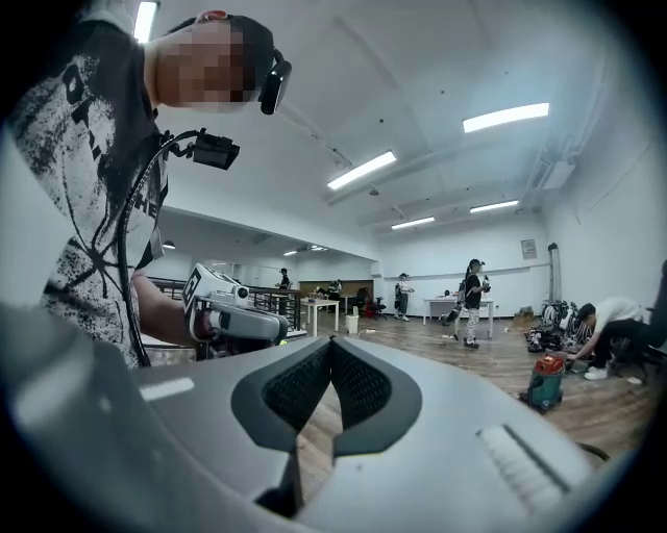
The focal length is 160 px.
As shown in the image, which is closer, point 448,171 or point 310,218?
point 448,171

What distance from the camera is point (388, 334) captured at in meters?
3.38

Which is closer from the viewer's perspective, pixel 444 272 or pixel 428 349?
pixel 428 349

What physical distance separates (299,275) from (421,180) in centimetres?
572.1

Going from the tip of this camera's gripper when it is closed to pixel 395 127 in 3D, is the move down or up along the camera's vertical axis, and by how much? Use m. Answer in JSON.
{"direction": "up", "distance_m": 2.279}

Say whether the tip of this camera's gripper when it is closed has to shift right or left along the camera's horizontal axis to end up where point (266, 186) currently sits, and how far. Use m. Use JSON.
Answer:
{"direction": "left", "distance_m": 1.447}

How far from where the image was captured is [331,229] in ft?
14.26

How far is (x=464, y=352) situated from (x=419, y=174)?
349.8 centimetres

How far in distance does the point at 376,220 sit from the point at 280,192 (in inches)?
120.87

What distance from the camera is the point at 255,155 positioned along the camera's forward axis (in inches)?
108.53

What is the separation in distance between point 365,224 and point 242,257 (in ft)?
15.61

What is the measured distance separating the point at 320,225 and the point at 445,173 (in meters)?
3.20

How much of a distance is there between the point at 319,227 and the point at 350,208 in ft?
4.08

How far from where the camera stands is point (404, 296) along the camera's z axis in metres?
5.05

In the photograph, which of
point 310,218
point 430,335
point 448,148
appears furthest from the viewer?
point 310,218

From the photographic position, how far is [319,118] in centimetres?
204.8

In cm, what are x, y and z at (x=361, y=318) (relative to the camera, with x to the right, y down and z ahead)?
(99.1, 191.5, 523.1)

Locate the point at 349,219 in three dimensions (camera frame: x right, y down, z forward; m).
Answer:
(0.548, -1.368, 4.880)

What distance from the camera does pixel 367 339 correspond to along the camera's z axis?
3104 mm

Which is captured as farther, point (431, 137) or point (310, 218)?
point (310, 218)

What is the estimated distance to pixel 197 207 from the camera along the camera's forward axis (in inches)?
87.65

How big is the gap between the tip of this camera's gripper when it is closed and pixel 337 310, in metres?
3.84

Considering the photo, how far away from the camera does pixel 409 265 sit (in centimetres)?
511.2

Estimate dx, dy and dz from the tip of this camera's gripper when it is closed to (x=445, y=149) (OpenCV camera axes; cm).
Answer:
(199.7, -204.3, 196.9)

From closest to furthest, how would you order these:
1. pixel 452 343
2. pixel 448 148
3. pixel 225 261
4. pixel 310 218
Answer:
pixel 448 148
pixel 452 343
pixel 310 218
pixel 225 261

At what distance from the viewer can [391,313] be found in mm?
5382

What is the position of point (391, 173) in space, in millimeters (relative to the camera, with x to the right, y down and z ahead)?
(1216, -1837, 2903)
